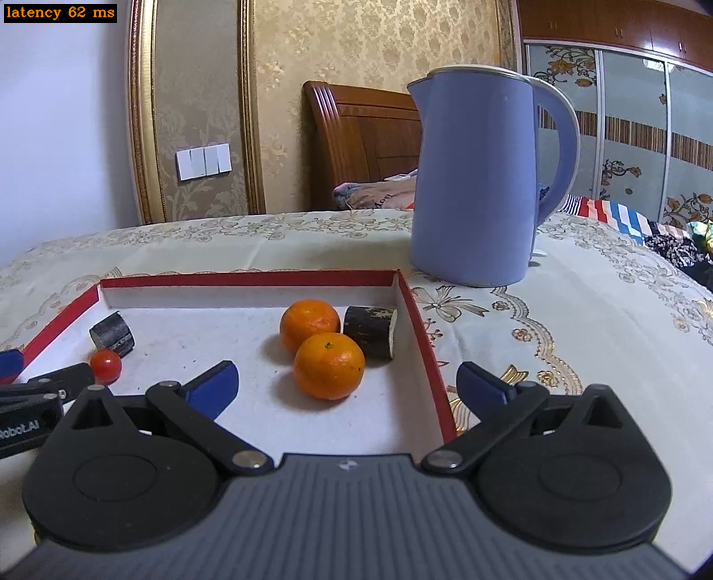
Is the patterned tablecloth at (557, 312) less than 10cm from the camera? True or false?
false

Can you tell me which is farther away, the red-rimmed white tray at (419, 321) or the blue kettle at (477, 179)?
the blue kettle

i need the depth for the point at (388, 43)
126.7cm

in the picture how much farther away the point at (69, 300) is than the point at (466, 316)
4.4cm

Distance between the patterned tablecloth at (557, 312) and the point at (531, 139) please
17.9cm

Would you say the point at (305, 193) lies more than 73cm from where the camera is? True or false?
true

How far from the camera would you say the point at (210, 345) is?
24.4cm

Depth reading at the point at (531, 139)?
28.5cm

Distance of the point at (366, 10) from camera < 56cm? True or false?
false

